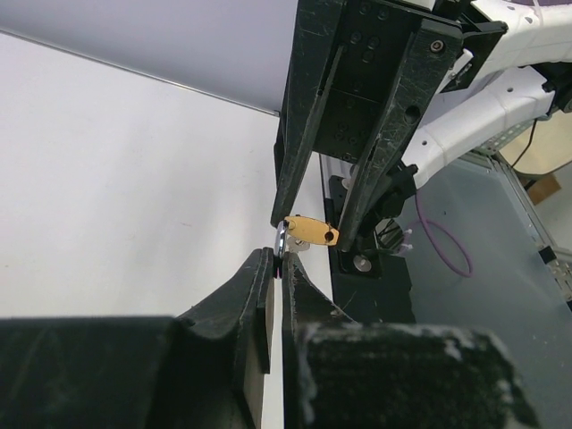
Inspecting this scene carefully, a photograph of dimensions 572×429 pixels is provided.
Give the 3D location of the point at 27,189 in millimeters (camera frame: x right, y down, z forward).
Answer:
(-317, -35, 417)

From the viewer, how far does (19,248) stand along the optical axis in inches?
14.75

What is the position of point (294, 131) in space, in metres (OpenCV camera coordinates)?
(0.002, -0.046, 0.188)

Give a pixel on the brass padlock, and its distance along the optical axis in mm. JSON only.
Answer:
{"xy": [313, 231], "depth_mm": 183}

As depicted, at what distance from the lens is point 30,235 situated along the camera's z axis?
15.24 inches

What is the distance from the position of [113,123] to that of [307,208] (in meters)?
0.325

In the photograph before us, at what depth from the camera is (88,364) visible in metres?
0.032

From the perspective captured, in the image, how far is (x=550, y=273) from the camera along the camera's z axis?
719mm

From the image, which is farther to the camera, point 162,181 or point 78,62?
point 78,62

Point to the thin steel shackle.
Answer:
(281, 244)

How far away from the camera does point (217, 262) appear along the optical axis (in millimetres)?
453

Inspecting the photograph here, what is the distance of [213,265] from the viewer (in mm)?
448

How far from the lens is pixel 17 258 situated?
368 millimetres

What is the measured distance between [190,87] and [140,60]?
0.371ft

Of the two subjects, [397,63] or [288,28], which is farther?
[288,28]

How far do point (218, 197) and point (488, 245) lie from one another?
54.4 cm

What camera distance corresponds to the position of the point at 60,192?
430 mm

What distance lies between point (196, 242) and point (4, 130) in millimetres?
291

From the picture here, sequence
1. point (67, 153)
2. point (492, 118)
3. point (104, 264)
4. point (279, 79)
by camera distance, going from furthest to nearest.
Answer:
point (279, 79) > point (67, 153) > point (492, 118) > point (104, 264)
